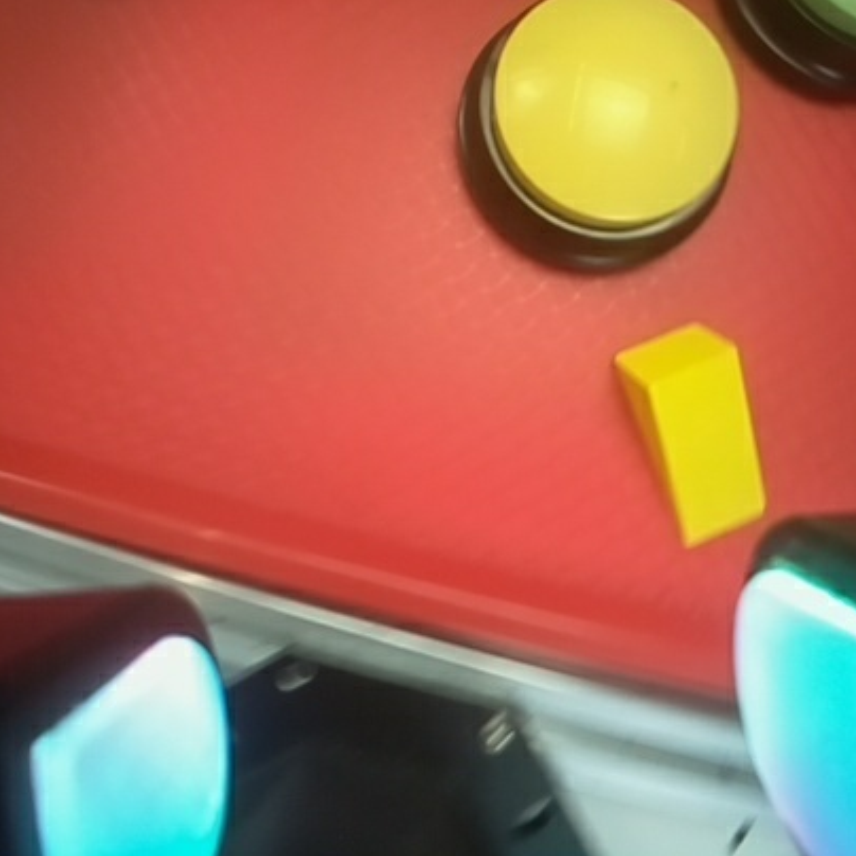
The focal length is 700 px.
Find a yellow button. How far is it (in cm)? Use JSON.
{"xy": [615, 98], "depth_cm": 19.2}
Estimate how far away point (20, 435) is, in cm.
21.0
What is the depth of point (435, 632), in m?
0.210
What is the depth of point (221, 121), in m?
0.220
